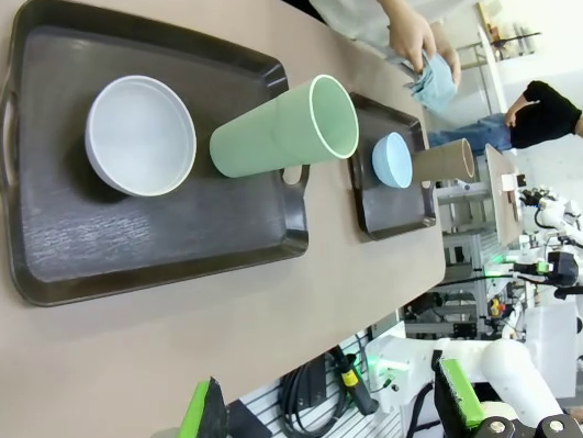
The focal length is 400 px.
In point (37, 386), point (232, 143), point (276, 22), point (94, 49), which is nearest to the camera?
point (37, 386)

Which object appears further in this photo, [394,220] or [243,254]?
[394,220]

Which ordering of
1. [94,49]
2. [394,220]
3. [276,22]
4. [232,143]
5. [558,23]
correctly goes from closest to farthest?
1. [94,49]
2. [232,143]
3. [276,22]
4. [394,220]
5. [558,23]

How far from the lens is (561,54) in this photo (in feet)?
10.979

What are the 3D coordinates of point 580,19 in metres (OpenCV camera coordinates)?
(3.064, -2.186, 3.070)

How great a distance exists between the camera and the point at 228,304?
1.712 ft

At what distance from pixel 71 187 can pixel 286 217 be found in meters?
0.357

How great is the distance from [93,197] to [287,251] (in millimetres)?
312

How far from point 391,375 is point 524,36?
4124 mm

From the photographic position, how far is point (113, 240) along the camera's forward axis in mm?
379

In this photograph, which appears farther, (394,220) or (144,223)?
(394,220)

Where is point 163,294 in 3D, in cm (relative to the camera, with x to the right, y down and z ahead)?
(-14.6, 8.5, 43.0)

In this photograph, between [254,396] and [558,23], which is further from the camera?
[558,23]

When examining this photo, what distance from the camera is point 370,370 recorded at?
1.031m

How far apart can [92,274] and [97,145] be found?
12.5 cm

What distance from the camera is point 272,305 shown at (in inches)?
23.75

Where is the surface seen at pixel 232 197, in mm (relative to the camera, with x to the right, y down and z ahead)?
(-82, -31, 546)

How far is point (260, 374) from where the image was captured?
0.554 m

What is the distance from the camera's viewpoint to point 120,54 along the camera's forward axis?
399 millimetres

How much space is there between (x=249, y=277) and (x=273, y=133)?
22.9 centimetres

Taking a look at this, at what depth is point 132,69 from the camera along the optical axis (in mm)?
413

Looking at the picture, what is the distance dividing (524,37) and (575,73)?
2.278 feet

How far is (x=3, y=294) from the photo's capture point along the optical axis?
273 mm
